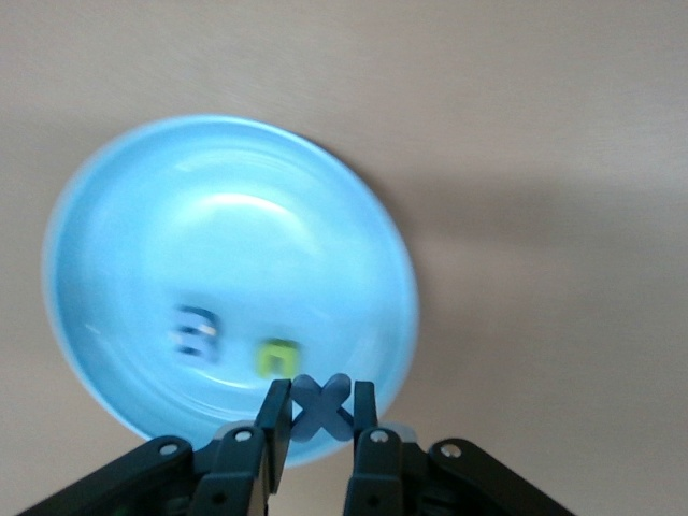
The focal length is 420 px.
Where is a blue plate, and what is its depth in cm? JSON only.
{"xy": [223, 260], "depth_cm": 23.6}
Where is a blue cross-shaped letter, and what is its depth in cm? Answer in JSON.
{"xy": [324, 411], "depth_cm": 15.0}
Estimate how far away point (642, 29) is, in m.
0.195
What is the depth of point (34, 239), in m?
0.249
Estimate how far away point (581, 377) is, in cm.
24.2
